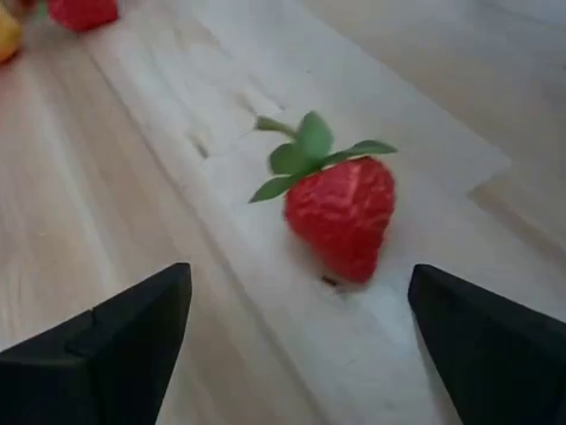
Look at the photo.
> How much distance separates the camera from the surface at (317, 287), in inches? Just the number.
4.6
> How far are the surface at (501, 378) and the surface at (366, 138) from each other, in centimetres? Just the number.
9.1
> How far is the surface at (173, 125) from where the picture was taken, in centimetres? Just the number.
16.1
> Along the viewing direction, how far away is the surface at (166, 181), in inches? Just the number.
5.8
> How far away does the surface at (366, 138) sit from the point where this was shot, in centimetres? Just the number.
14.2
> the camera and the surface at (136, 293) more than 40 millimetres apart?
yes
